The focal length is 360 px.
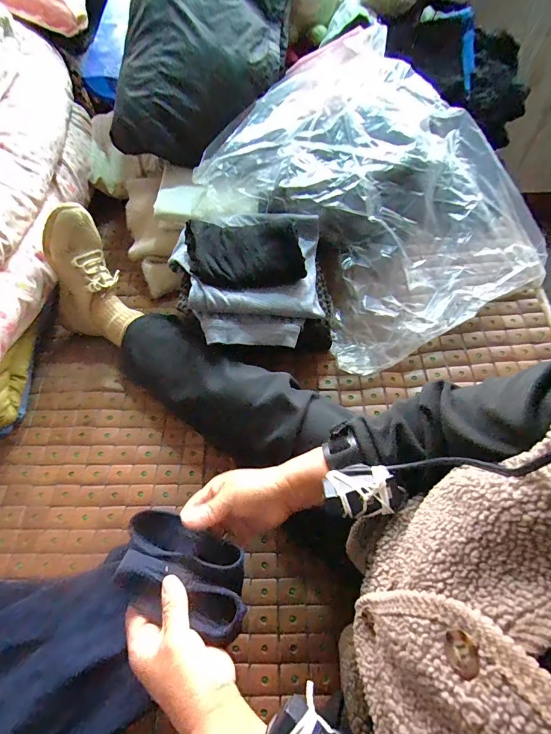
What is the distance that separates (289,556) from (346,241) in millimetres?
527

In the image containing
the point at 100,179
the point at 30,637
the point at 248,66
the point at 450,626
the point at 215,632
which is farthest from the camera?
the point at 100,179

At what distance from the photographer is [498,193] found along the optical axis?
702mm

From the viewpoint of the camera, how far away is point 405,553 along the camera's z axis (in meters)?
0.274

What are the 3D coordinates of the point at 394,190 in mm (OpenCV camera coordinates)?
(211, -310, 637)

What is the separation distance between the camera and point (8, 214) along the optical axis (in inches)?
22.54

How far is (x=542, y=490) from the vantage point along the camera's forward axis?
182 mm

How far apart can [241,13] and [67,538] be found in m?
0.916

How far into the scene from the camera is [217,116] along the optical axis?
67.1cm

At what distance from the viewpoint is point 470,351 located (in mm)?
632

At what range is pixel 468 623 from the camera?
19.7cm

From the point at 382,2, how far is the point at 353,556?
1.219 m

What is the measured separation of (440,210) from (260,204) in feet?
1.086

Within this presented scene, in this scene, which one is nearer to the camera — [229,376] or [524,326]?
[229,376]

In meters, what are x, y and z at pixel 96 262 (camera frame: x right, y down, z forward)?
(-0.314, -0.184, 0.649)

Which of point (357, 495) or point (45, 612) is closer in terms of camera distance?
point (357, 495)

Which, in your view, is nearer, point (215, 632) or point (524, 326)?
point (215, 632)

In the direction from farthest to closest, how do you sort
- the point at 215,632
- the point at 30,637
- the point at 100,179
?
the point at 100,179 > the point at 30,637 > the point at 215,632

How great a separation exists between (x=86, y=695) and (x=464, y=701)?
0.460 m

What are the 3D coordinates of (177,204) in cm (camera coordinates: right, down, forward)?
(-17.8, -29.7, 67.1)

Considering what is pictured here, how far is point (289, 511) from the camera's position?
0.378 m

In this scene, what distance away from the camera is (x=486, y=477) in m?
0.221

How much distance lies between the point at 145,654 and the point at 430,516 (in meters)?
0.256
